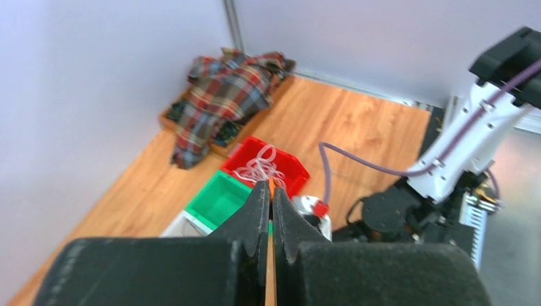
Operator: Which lies at the greater depth: pixel column 366, row 85 or pixel column 403, row 139?
Robot: pixel column 366, row 85
Operator: Which lies at the greater depth: pixel column 483, row 71 or pixel column 358, row 111?
Robot: pixel column 358, row 111
Operator: Which lies at the greater depth: pixel column 69, row 122 or pixel column 124, row 149?
Robot: pixel column 124, row 149
